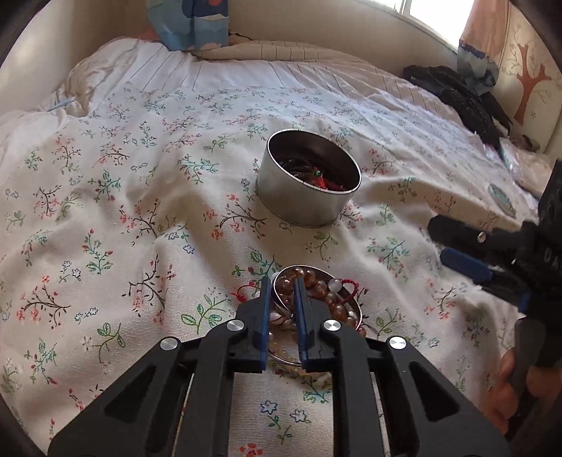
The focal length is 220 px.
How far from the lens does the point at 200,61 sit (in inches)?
22.71

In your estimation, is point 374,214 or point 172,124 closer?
point 374,214

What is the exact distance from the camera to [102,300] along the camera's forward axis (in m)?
0.121

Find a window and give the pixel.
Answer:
(432, 8)

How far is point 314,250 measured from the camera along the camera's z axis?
0.189 metres

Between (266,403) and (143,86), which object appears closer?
(266,403)

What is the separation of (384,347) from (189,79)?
67.8cm

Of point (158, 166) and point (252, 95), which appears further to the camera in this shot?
point (252, 95)

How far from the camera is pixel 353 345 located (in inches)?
2.52

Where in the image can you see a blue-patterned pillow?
(191, 23)

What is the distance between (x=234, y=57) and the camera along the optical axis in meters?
0.613

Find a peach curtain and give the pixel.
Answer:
[492,32]

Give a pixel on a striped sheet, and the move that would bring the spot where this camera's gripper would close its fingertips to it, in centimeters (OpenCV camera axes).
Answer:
(288, 69), offset (3.1, -54.5, 42.8)

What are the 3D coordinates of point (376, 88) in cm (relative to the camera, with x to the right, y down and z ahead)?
(31.9, -45.8, 54.5)

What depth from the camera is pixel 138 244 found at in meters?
0.173

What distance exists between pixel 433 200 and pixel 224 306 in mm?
276

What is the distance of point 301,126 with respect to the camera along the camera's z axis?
0.976 feet

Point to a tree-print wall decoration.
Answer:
[531,84]

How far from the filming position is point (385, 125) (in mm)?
368

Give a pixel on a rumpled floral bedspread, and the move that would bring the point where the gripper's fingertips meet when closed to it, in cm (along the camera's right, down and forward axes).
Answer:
(146,183), offset (-15.2, -8.7, 8.3)

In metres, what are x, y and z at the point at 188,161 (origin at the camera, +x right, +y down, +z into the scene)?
(-0.095, -0.071, 0.208)

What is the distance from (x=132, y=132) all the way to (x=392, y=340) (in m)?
0.355

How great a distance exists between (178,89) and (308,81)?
35.2 cm
